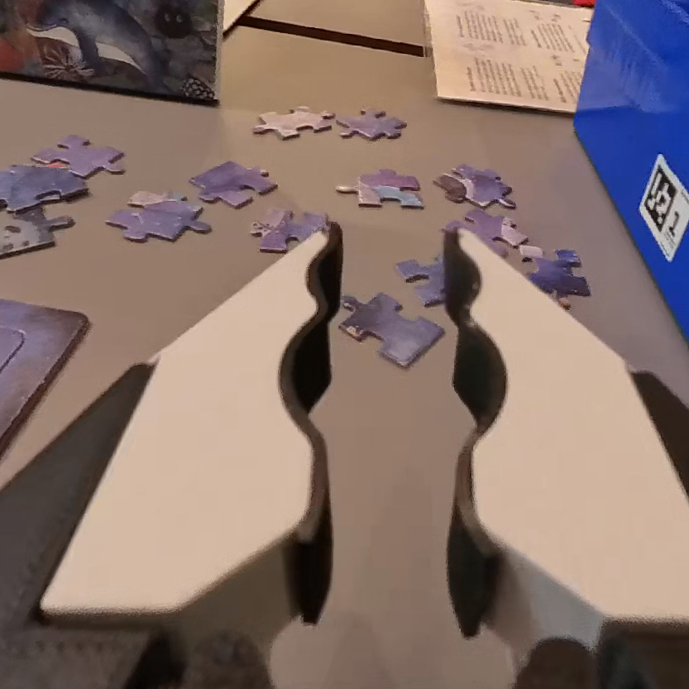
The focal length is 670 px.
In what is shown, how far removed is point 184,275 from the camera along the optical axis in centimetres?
27.1

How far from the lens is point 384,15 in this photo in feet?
1.637

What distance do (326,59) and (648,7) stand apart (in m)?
0.219

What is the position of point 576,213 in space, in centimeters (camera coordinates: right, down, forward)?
(11.8, -6.8, 32.3)

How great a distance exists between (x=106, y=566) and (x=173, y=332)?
18.4 cm

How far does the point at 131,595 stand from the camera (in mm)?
69

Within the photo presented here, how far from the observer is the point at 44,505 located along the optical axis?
7.8 centimetres

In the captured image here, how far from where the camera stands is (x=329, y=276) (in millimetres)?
122

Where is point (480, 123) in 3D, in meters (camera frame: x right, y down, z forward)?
(0.082, -0.134, 0.382)

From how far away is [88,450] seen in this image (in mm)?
84

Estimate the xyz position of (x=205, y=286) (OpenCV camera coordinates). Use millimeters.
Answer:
(-54, -25, 267)

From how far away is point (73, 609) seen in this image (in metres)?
0.068

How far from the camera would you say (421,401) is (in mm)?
232

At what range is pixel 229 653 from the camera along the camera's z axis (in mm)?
63
